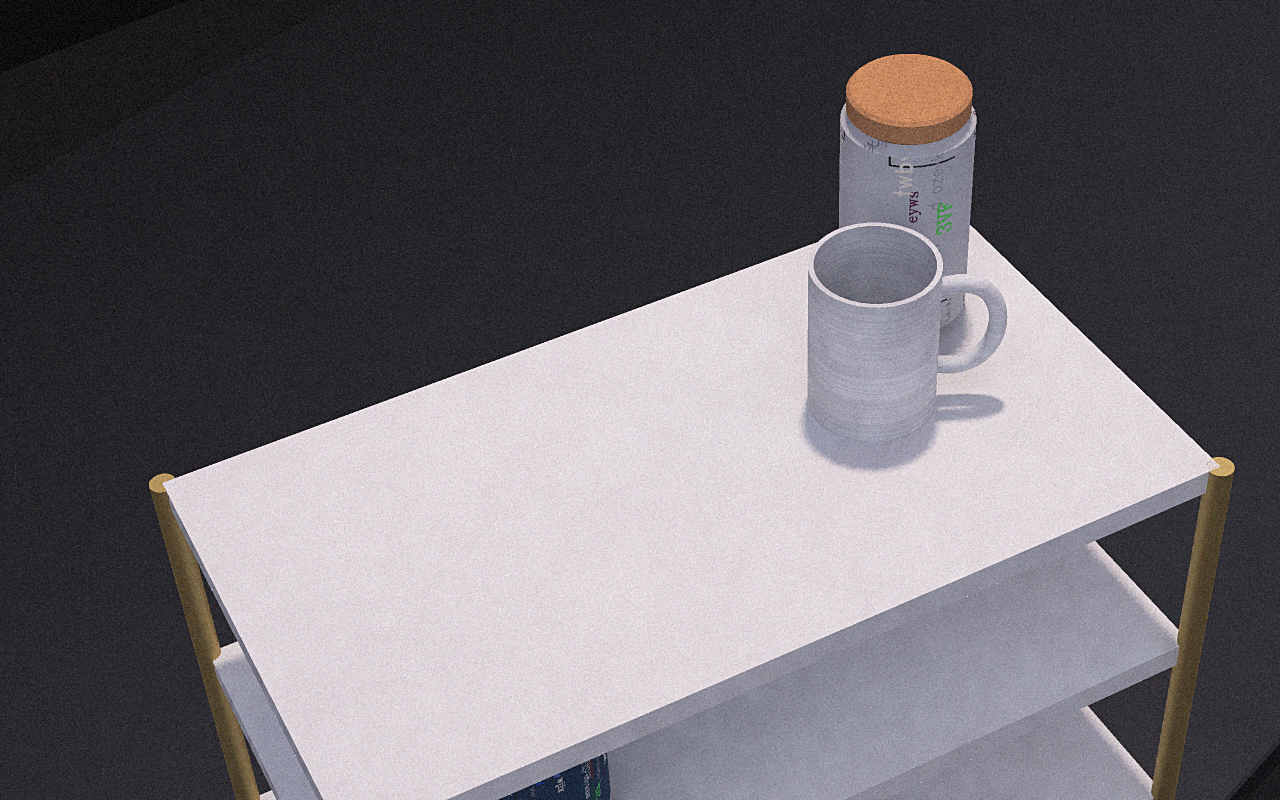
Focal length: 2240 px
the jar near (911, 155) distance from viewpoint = 1188 mm.
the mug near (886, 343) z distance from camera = 1169 mm.
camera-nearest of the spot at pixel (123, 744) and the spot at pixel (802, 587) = The spot at pixel (802, 587).
